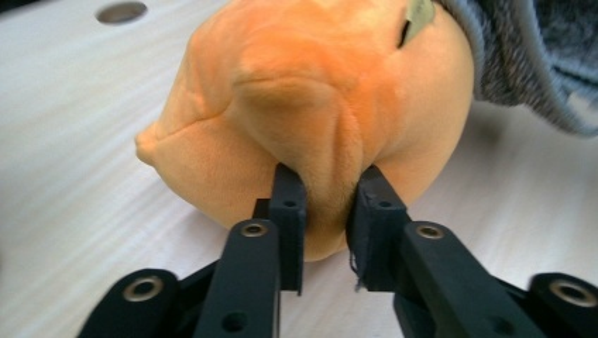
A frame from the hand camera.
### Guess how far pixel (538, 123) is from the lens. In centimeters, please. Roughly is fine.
21 centimeters.

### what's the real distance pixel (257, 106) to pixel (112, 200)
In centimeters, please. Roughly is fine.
14 centimeters.

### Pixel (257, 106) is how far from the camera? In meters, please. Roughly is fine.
0.08 meters.

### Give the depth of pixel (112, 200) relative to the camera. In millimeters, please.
176 millimeters.

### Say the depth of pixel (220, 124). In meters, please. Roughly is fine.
0.10 meters.

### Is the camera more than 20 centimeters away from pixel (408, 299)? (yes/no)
No.

